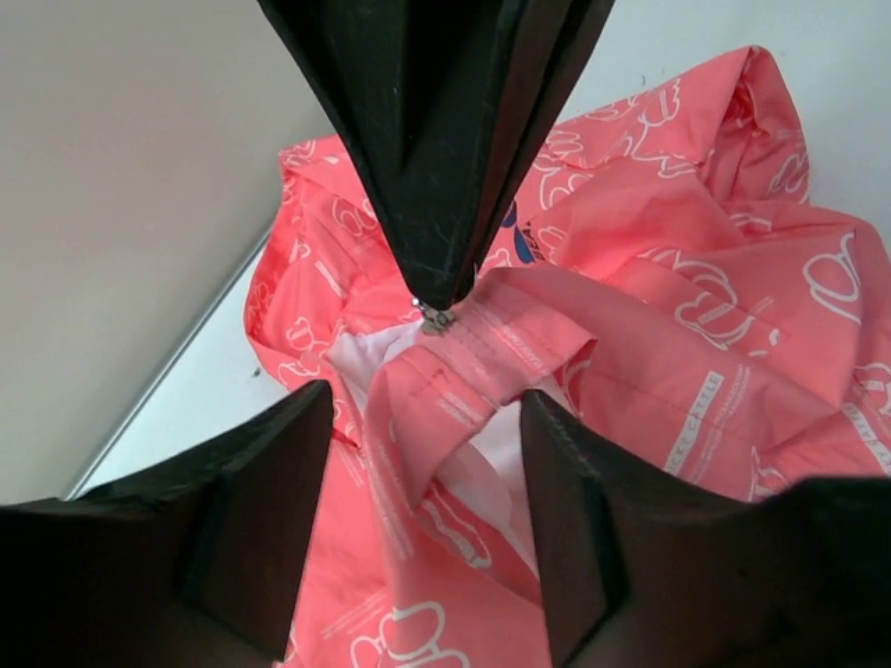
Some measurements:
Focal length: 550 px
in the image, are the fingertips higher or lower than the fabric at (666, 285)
Lower.

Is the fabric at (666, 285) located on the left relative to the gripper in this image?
Nope.

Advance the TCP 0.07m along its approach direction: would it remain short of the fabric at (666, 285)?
Yep.

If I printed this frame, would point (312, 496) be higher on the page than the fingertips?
Nope.

